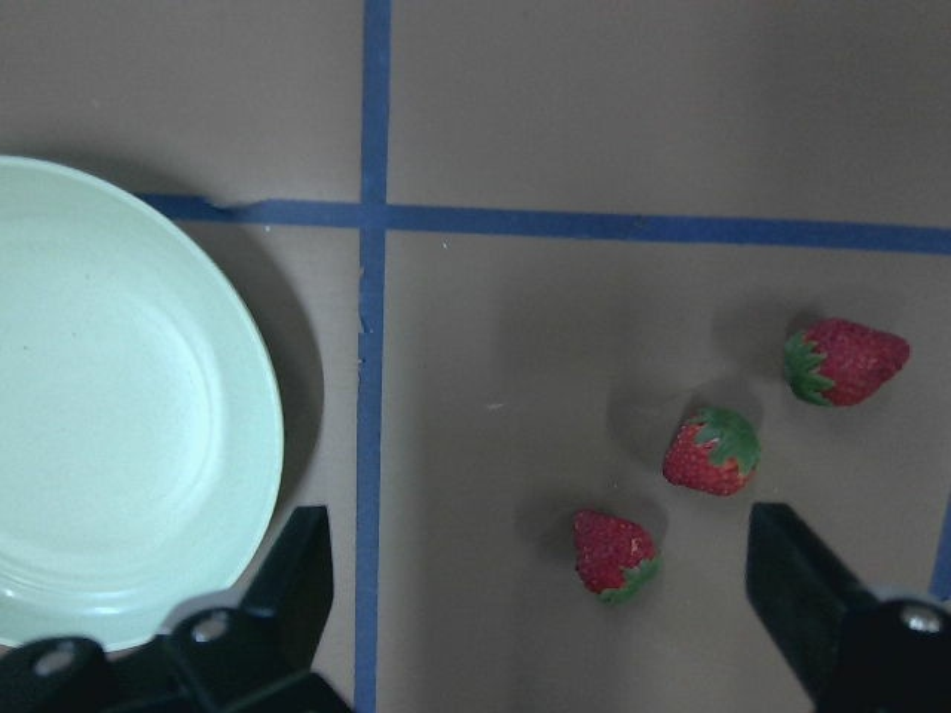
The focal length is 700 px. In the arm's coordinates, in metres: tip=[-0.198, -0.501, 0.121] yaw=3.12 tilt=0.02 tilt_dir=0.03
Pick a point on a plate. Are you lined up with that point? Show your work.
Plate: pixel (143, 431)
Where the gripper would land: (528, 390)
Error right in the picture ≈ -0.153 m
Error up in the picture ≈ -0.014 m
Picture right, in the arm's axes = (cos(yaw), sin(yaw)) = (cos(3.12), sin(3.12)) = (-1.000, 0.022)
Picture up, in the arm's axes = (-sin(yaw), cos(yaw)) = (-0.022, -1.000)
Move = error right · picture right + error up · picture up = -0.153 · (-1.000, 0.022) + (-0.014) · (-0.022, -1.000) = (0.153, 0.011) m
Target = tip + move = (-0.198, -0.501) + (0.153, 0.011) = (-0.045, -0.490) m
Length of the move = √(0.153² + 0.011²) = 0.153 m
Lined up (within 0.02 m)? 0.153 ≥ 0.02, so no
